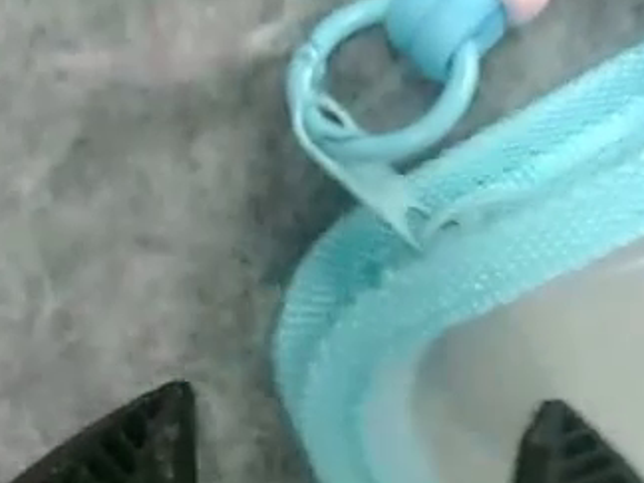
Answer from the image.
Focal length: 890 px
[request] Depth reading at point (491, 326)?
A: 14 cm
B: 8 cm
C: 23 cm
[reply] A
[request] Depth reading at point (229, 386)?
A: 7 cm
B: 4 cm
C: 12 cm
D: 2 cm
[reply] C
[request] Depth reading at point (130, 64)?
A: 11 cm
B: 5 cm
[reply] A
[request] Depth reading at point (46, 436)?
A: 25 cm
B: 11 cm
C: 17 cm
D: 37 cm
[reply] B
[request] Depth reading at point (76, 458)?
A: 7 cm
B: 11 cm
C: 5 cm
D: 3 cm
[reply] B
